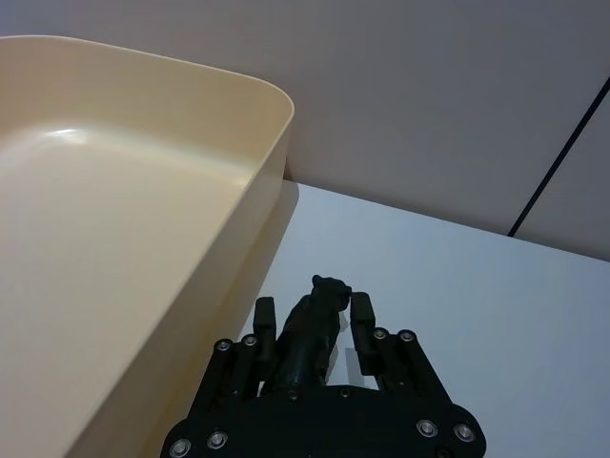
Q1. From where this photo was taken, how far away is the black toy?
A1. 15.3 centimetres.

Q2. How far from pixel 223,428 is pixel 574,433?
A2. 21.2 centimetres.

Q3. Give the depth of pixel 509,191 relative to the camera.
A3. 29.6 centimetres.

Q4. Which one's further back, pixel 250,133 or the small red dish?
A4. Not found.

